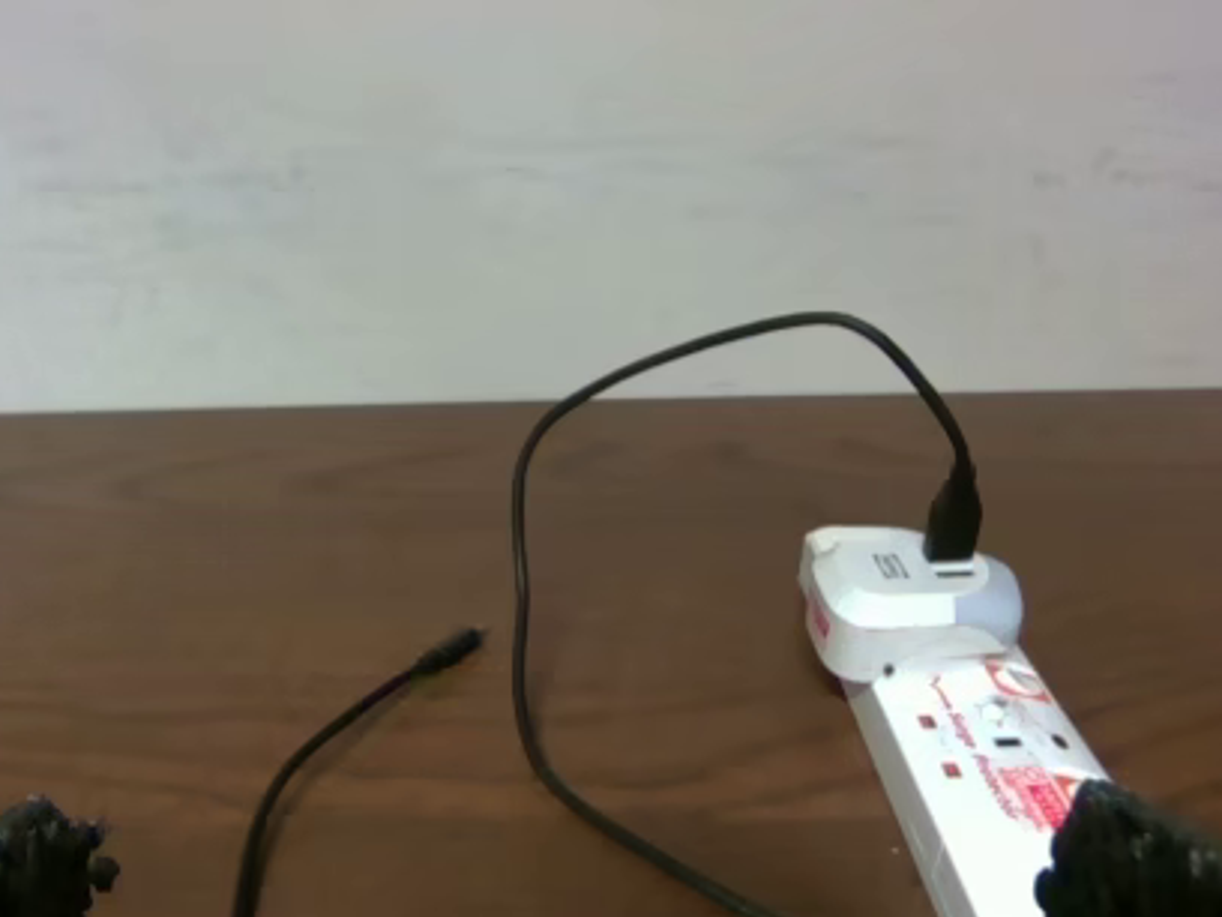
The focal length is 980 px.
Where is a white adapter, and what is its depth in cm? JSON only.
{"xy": [983, 762], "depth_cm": 30.5}
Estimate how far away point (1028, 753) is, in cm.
30.7
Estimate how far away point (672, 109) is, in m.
0.536
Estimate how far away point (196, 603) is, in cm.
44.1
